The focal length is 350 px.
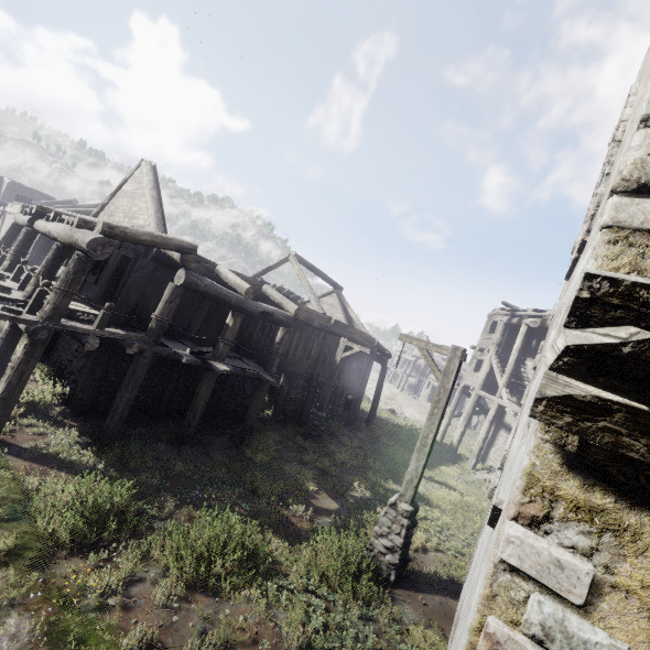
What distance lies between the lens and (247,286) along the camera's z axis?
1158 cm

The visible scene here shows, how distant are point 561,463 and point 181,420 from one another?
12.2 m

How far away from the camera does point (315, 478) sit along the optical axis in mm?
11594

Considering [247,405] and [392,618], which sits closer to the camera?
[392,618]

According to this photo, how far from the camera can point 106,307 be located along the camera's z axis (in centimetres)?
880

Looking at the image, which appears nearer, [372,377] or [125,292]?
[125,292]

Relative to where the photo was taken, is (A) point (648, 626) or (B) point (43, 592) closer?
(A) point (648, 626)

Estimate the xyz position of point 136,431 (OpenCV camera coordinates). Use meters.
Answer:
(-5.54, 3.11, 10.33)

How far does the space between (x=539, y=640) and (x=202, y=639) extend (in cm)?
404

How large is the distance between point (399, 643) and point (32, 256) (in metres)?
24.2

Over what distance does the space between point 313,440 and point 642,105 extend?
48.4 ft

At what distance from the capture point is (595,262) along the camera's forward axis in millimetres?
3555

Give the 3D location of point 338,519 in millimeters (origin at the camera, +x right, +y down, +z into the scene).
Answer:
(368, 5304, 9758)

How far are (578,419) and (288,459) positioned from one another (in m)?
11.1

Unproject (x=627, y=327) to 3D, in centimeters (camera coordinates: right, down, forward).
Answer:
(206, 2, 243)

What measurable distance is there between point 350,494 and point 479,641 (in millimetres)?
8889

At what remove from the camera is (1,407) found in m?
7.65

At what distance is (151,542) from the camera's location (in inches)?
259

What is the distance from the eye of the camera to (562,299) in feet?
23.0

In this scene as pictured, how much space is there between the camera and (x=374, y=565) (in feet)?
24.9

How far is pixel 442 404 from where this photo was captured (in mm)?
7677

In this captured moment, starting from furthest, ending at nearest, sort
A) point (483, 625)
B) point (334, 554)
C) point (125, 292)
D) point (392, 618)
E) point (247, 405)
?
1. point (247, 405)
2. point (125, 292)
3. point (334, 554)
4. point (392, 618)
5. point (483, 625)

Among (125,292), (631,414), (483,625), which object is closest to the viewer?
(631,414)
